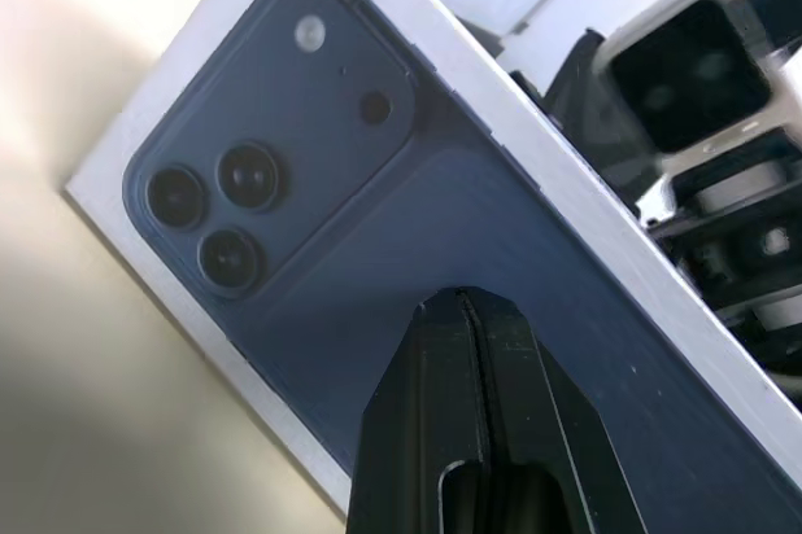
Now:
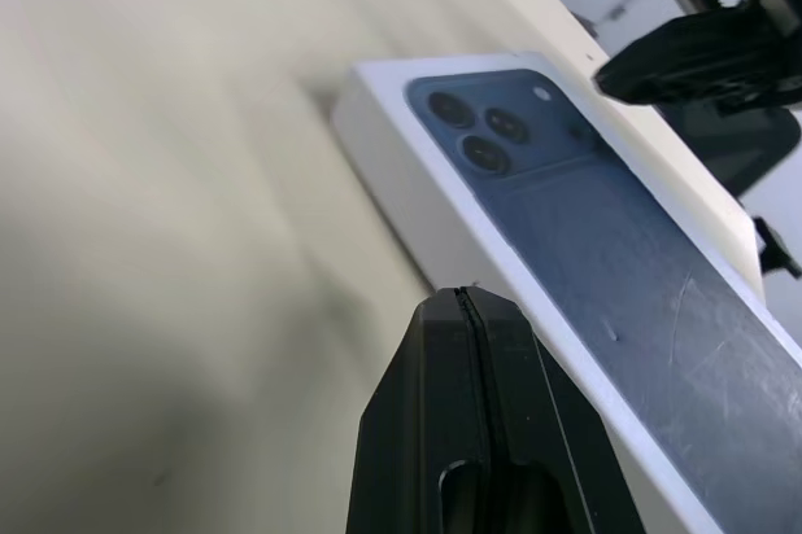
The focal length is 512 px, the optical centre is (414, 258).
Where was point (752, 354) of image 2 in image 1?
hidden
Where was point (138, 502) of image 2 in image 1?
out of view
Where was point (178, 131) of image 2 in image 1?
out of view
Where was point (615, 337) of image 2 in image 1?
hidden
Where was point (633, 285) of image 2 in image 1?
hidden
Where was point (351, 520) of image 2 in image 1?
on the gripper
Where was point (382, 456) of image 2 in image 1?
on the gripper
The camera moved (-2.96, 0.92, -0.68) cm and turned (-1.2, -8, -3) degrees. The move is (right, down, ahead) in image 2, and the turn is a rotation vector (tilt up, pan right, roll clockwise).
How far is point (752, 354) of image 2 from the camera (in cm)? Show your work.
In image 1: hidden, so can't triangulate
Estimated depth ≈ 16.5 cm
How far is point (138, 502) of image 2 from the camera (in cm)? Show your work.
In image 1: out of view, so can't triangulate
Estimated depth ≈ 8.2 cm
